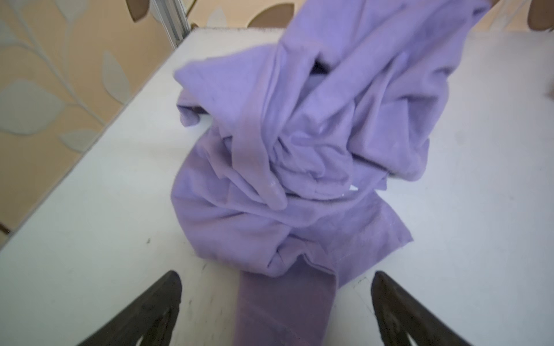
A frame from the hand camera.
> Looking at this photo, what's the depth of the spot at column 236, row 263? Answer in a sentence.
The z-distance from the camera to the spot at column 236, row 263 is 12.7cm.
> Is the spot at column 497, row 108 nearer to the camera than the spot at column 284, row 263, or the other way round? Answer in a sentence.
Between the spot at column 497, row 108 and the spot at column 284, row 263, the nearer to the camera turns out to be the spot at column 284, row 263.
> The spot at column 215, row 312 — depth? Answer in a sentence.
The spot at column 215, row 312 is at a depth of 12.6cm.
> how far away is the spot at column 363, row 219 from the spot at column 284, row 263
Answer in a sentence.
The direct distance between the spot at column 284, row 263 and the spot at column 363, row 219 works out to 7.2cm.
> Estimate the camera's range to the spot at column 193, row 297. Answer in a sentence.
The depth at the spot at column 193, row 297 is 13.2cm.
